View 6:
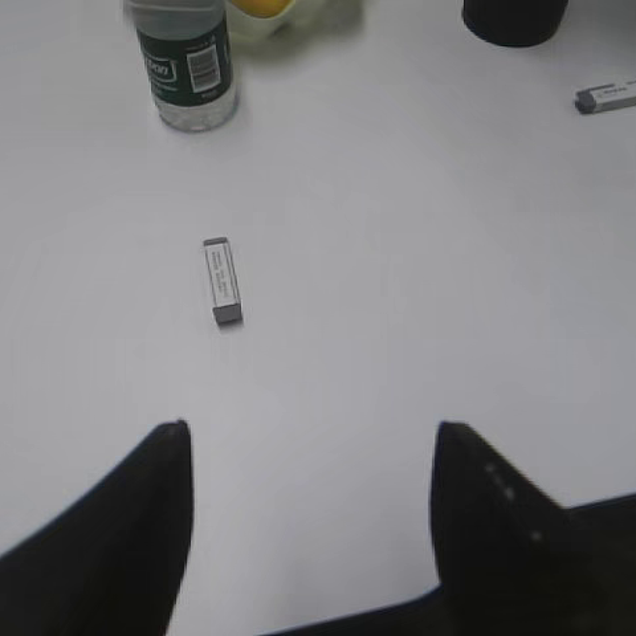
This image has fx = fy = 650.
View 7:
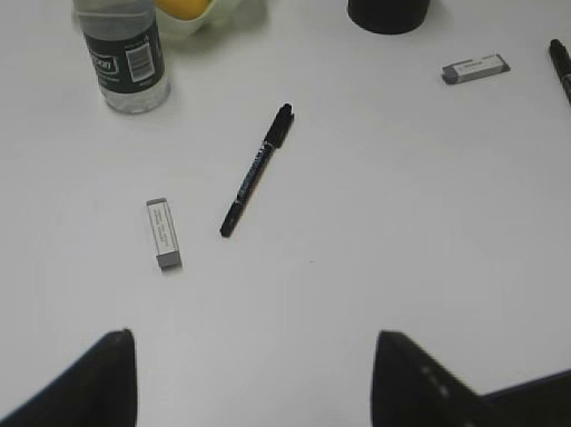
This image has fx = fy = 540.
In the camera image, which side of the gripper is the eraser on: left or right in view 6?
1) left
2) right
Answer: 1) left
